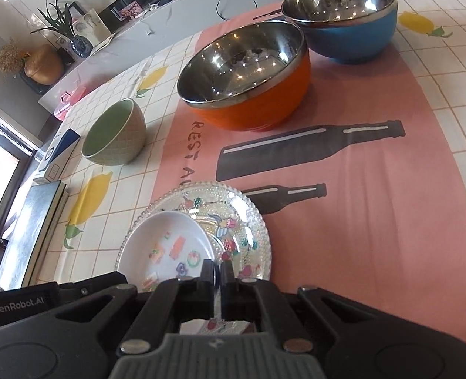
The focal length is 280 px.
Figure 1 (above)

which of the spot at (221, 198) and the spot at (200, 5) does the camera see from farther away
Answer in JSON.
{"result": "spot at (200, 5)"}
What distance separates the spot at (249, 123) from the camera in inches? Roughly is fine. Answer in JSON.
{"result_in": 9}
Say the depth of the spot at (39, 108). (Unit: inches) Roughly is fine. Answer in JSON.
{"result_in": 79}
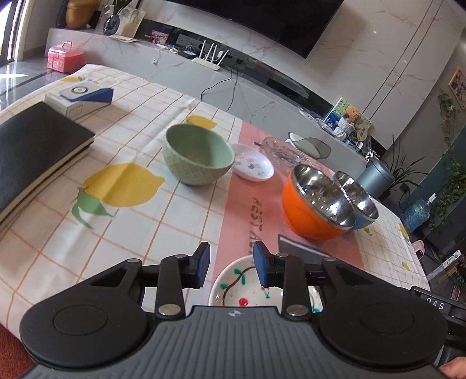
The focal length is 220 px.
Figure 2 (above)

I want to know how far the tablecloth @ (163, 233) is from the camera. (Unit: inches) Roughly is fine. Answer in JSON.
{"result_in": 9}
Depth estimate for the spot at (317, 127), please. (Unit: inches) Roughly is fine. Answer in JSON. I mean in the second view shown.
{"result_in": 57}
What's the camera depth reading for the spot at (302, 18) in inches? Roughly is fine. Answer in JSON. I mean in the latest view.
{"result_in": 42}
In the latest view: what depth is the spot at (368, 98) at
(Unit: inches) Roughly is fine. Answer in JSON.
{"result_in": 56}
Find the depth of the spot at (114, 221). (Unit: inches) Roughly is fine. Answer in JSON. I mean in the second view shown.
{"result_in": 8}
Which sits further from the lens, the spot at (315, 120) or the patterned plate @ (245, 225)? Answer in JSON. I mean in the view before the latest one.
{"result": "spot at (315, 120)"}
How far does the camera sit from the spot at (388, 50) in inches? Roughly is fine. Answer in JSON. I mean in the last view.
{"result_in": 44}
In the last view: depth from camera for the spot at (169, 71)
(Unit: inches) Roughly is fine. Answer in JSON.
{"result_in": 51}
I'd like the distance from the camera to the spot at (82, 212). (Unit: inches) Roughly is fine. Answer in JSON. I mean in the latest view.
{"result_in": 7}
